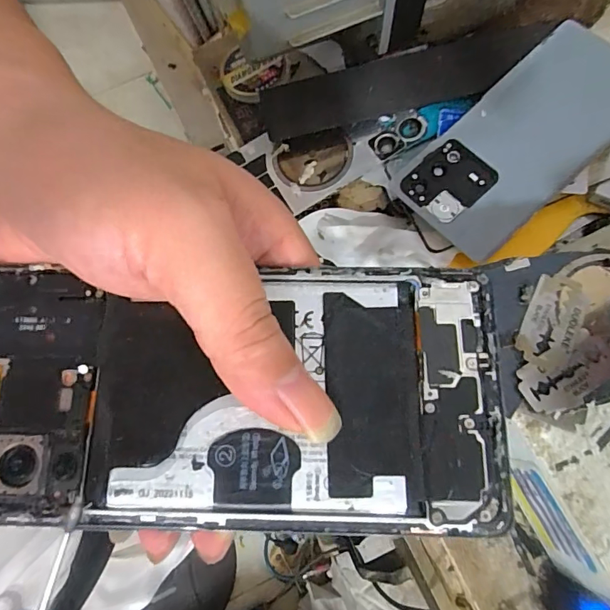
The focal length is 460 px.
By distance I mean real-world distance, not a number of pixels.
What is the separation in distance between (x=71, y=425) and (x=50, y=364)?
19 mm

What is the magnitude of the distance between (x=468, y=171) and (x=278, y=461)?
221mm

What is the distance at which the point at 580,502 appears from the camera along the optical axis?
179mm

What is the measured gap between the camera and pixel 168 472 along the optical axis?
125 mm

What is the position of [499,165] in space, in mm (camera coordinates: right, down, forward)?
(116, -83, 275)

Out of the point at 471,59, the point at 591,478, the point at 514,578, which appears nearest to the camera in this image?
the point at 591,478

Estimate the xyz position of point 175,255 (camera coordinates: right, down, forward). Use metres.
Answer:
(-0.030, -0.012, 0.107)

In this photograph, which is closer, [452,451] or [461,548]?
[452,451]

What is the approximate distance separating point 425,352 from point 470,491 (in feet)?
0.13

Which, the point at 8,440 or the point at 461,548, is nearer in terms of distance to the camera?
the point at 8,440

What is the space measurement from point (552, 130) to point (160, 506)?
28.8 cm

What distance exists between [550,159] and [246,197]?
0.22 meters

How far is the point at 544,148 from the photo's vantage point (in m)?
0.27

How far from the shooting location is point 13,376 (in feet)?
0.43

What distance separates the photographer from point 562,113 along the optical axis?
0.910 feet

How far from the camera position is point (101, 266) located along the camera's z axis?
110 millimetres

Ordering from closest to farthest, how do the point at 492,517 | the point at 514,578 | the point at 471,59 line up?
the point at 492,517, the point at 514,578, the point at 471,59

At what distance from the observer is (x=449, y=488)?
12.2 centimetres

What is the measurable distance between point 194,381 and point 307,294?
0.136 ft

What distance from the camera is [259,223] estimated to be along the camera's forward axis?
136mm

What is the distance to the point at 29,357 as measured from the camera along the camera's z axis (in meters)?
0.13

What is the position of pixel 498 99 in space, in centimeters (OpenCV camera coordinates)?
(11.9, -12.7, 28.4)
